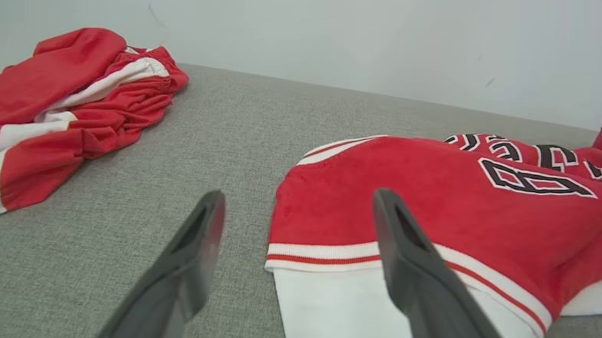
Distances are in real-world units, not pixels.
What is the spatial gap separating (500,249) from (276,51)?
18.74 inches

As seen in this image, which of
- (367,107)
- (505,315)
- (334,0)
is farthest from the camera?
(334,0)

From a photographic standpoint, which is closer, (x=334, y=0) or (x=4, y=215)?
(x=4, y=215)

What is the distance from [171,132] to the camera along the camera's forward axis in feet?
0.964

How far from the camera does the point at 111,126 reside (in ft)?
0.865

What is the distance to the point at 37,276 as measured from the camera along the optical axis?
0.183 metres

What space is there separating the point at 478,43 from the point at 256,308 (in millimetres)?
550

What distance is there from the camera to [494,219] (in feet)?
0.678

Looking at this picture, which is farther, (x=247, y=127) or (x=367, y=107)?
(x=367, y=107)

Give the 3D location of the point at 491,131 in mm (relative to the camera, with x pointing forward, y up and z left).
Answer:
(385, 38, -192)

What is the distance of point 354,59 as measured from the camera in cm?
59.2

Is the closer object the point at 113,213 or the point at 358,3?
the point at 113,213

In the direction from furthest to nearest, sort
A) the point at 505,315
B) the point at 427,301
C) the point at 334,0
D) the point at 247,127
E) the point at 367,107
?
the point at 334,0 > the point at 367,107 > the point at 247,127 > the point at 505,315 > the point at 427,301

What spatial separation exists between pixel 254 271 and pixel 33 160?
0.142 m

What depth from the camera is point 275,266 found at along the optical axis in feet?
0.660

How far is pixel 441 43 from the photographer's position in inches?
22.64

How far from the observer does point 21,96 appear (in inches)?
10.13

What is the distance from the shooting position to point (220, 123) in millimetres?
315

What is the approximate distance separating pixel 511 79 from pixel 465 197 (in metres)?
0.477

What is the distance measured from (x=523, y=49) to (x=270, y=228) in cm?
54.6

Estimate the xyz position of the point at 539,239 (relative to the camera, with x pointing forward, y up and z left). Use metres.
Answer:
(0.201, -0.037, -0.126)

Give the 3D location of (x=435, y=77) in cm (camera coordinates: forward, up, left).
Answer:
(60.1, 14.4, -21.2)

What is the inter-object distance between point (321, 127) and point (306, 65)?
296mm
